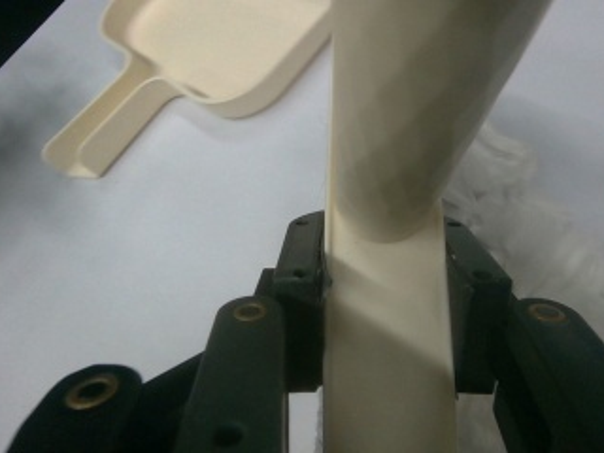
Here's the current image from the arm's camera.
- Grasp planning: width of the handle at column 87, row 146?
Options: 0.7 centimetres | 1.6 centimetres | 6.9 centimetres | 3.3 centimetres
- 3.3 centimetres
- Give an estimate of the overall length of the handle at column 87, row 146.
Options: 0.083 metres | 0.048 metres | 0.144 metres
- 0.083 metres
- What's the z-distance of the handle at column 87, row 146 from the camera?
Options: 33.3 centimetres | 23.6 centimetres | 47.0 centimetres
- 23.6 centimetres
